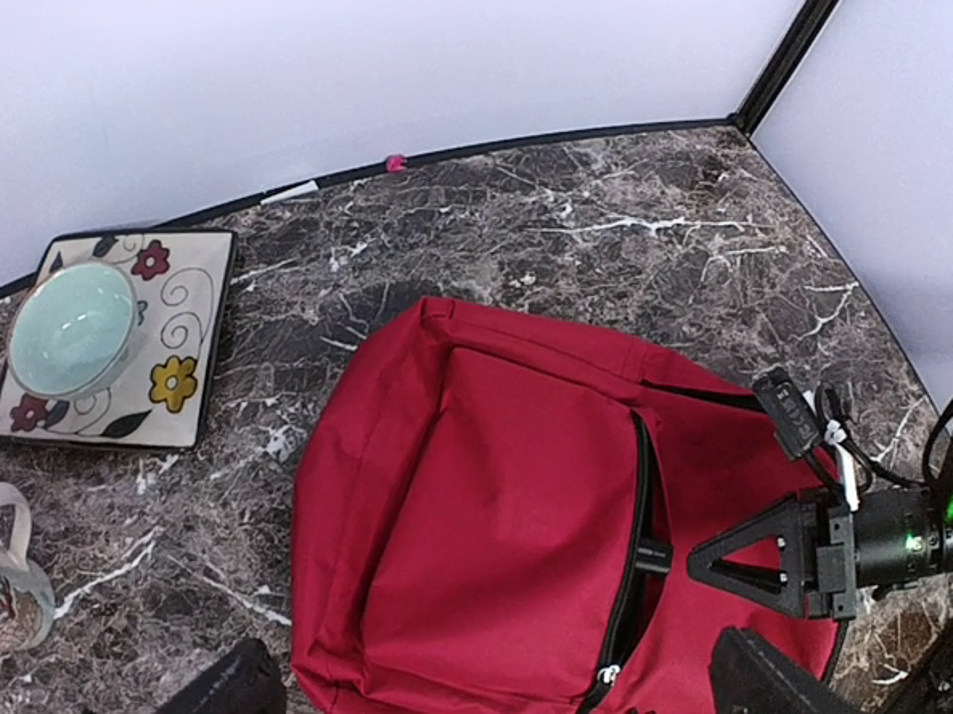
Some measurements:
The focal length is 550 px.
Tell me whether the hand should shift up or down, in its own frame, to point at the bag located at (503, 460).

Down

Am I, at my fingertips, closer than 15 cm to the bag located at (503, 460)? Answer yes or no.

No

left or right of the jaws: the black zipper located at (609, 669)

right

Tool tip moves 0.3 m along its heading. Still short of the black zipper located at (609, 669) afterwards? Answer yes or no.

No

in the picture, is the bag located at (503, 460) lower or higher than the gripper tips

Higher

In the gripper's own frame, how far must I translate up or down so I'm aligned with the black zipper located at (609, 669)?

Down by 19.4 cm

